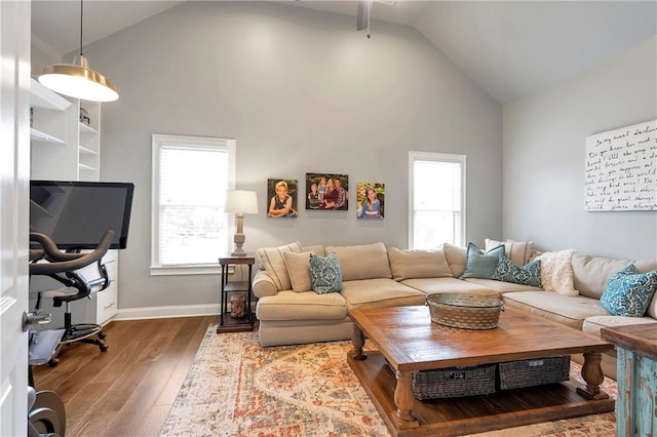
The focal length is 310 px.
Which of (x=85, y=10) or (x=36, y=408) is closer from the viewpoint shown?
(x=36, y=408)

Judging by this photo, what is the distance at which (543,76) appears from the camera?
404 centimetres

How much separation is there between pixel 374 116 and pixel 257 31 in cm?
188

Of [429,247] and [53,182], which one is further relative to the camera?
[429,247]

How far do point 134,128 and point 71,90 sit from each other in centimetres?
142

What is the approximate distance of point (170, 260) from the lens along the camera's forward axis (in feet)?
12.6

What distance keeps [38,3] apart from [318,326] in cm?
391

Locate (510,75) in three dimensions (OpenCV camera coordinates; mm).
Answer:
(2522, -1982, 4316)

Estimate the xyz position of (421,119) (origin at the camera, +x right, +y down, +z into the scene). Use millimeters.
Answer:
(1363, -1453, 4574)

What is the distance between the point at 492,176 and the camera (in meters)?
4.84

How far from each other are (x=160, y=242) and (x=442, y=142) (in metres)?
4.11

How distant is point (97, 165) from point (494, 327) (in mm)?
4286

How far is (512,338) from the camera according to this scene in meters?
2.02

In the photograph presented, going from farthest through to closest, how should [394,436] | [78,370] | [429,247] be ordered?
[429,247] > [78,370] > [394,436]

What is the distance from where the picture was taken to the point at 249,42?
13.1ft

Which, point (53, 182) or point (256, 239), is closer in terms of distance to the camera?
point (53, 182)

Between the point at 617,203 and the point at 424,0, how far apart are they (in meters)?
3.30

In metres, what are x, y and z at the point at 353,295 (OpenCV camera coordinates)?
(0.25, 0.78, 3.14)

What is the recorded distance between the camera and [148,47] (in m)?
3.72

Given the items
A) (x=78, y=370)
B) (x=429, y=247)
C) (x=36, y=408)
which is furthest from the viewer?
(x=429, y=247)

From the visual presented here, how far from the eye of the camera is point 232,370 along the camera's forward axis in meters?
2.48

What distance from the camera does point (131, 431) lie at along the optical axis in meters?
1.79

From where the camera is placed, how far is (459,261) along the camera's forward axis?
4.19 metres
